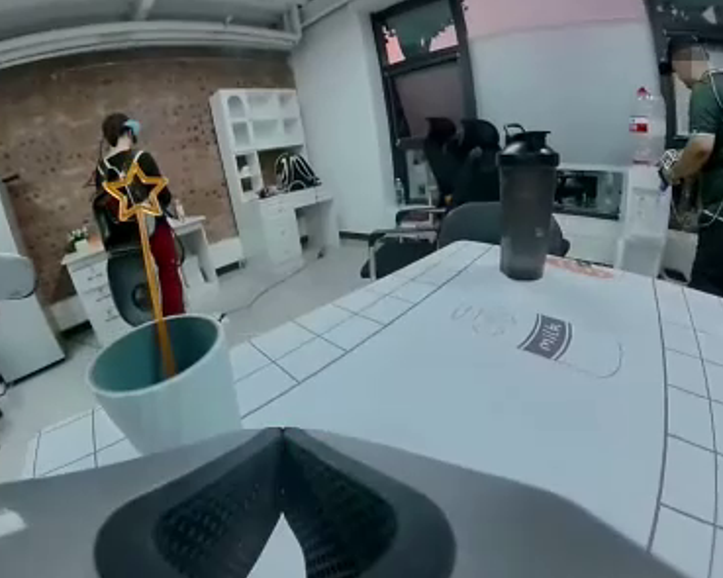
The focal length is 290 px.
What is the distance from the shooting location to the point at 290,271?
2864 millimetres

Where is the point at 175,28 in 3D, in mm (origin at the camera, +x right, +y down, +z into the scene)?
(-1457, -2291, 1695)

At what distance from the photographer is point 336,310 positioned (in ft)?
1.371

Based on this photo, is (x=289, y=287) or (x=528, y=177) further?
(x=289, y=287)

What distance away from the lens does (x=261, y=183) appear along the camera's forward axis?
288.2cm

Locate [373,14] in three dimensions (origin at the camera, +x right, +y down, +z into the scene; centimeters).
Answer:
(29.7, -292.8, 255.8)

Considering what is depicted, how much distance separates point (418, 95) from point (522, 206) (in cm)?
306.4

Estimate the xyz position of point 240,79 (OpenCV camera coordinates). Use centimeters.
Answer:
(-122.1, -233.5, 264.3)

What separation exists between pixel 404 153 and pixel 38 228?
3739mm

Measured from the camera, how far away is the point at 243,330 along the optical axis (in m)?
1.899

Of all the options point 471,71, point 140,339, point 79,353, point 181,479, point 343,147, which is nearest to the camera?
point 181,479

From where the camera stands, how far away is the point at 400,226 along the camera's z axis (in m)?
1.926

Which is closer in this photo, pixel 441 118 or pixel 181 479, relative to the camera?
pixel 181 479

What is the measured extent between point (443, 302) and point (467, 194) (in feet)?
3.847

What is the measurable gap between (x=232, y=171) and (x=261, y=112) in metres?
0.727

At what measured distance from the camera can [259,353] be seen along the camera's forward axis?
0.332m

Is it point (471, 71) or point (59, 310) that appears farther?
point (471, 71)

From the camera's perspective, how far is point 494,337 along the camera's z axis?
0.332 m

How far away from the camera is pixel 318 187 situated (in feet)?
10.125

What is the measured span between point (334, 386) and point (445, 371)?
0.358ft

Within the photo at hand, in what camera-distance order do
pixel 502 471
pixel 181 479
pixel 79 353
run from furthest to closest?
pixel 79 353 > pixel 502 471 > pixel 181 479

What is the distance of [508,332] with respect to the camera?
1.114ft

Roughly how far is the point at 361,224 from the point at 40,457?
3.490 metres
